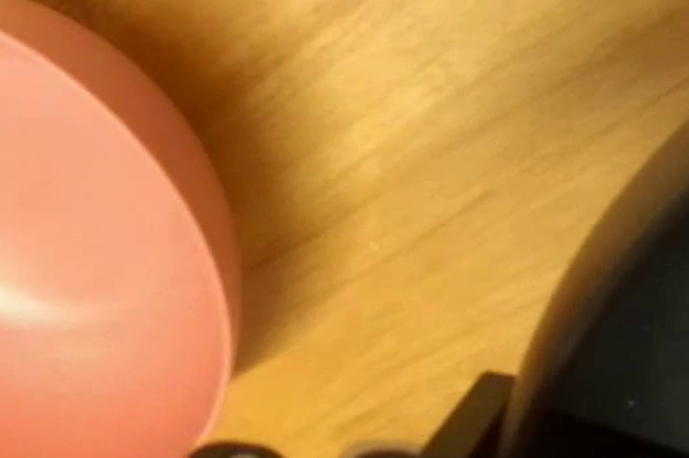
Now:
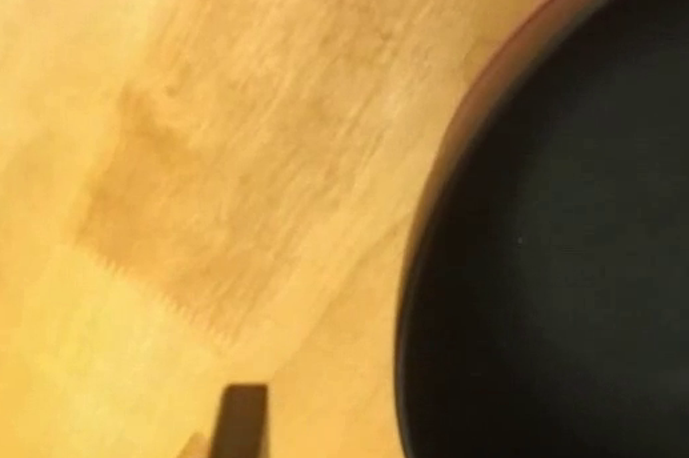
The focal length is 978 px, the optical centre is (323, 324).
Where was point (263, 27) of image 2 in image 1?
out of view
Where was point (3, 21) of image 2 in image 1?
out of view
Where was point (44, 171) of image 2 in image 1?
out of view
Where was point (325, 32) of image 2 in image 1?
out of view
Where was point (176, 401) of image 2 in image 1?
out of view
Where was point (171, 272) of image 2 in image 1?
out of view
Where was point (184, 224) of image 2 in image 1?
out of view
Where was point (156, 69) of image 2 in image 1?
out of view
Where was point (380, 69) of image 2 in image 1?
out of view
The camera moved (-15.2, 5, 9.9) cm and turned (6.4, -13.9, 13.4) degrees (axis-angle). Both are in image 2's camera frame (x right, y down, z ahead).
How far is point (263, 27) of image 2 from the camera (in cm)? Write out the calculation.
Same point in image 1: out of view, so can't triangulate
Depth ≈ 28.0 cm
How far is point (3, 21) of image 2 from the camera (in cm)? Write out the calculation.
Same point in image 1: out of view, so can't triangulate
Depth ≈ 30.5 cm
